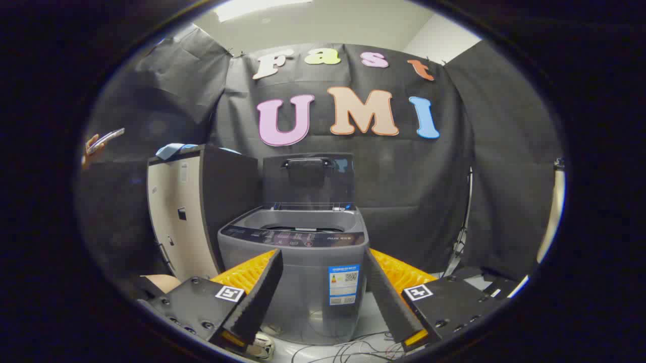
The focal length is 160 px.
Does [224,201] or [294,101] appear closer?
[224,201]

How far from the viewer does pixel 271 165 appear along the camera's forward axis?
30.41 inches

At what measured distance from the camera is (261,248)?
0.322m

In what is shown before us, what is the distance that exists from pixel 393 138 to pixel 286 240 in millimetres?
723

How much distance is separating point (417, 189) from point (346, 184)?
0.383m

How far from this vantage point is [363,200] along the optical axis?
0.774 m

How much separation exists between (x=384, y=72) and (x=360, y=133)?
22.02 inches

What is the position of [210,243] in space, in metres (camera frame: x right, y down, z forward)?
(-0.322, 0.189, 0.329)

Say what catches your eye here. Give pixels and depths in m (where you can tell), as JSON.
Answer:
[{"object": "taller cabinet", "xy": [176, 222]}, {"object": "small grey top-loading washing machine", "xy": [303, 282], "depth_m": 0.322}, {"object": "blue-and-white label", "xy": [343, 284], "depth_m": 0.328}, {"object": "folded light-blue cloth", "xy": [173, 149]}, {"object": "phone", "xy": [105, 140]}]

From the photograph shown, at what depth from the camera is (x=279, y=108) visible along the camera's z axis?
76.6 centimetres

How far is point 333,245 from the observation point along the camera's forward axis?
1.139 feet

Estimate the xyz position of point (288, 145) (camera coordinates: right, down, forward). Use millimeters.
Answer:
(-192, -216, 771)

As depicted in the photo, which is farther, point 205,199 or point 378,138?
point 378,138

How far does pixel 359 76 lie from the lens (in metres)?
0.742

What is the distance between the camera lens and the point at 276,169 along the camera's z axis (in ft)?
2.532

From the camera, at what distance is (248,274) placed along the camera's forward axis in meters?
0.088

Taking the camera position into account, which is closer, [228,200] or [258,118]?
[228,200]

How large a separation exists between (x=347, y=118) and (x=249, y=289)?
0.833 m
